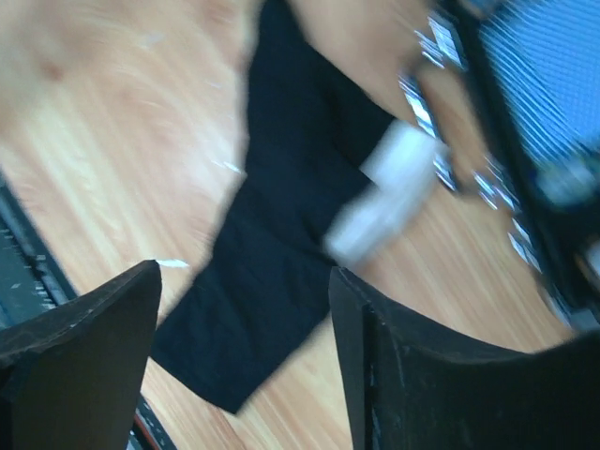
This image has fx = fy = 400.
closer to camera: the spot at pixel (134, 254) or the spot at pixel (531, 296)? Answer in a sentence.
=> Between the spot at pixel (134, 254) and the spot at pixel (531, 296), the lens is nearest to the spot at pixel (531, 296).
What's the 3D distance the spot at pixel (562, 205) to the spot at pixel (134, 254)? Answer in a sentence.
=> Taking depth into account, the spot at pixel (562, 205) and the spot at pixel (134, 254) are 33.7 centimeters apart.
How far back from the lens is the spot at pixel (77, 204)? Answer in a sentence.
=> Along the camera's viewing axis, the spot at pixel (77, 204) is 36.9 centimeters out.
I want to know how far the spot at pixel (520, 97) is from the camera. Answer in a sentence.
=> Relative to the camera, the spot at pixel (520, 97) sits at a depth of 26.2 centimeters.
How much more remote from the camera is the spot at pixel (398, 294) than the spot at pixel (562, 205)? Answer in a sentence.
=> The distance from the camera to the spot at pixel (398, 294) exceeds that to the spot at pixel (562, 205) by 5.1 centimeters.
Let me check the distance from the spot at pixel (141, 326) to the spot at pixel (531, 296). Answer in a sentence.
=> The direct distance between the spot at pixel (141, 326) and the spot at pixel (531, 296) works out to 28.3 centimeters.
